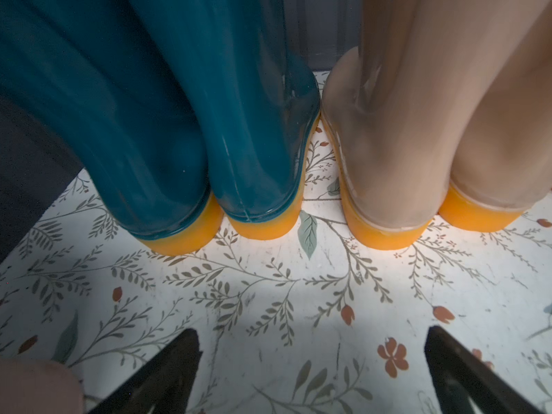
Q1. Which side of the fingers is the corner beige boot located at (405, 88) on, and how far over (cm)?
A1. right: 3.4cm

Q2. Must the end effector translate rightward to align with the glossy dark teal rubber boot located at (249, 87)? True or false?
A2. false

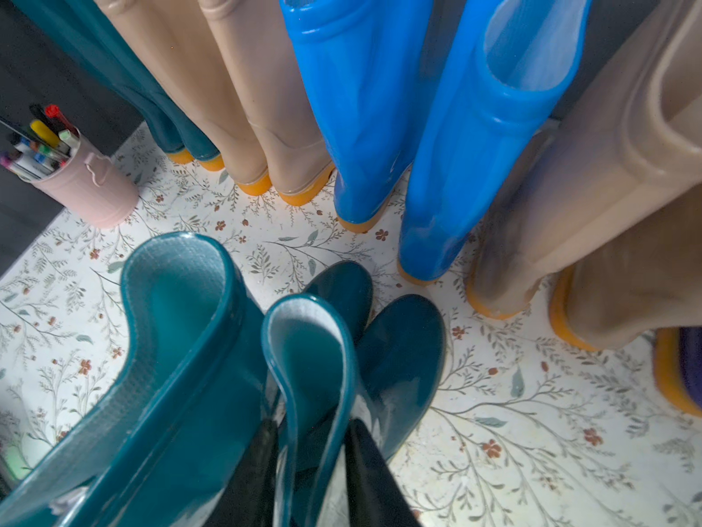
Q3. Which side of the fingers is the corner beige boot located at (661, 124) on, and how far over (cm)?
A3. right: 11.9cm

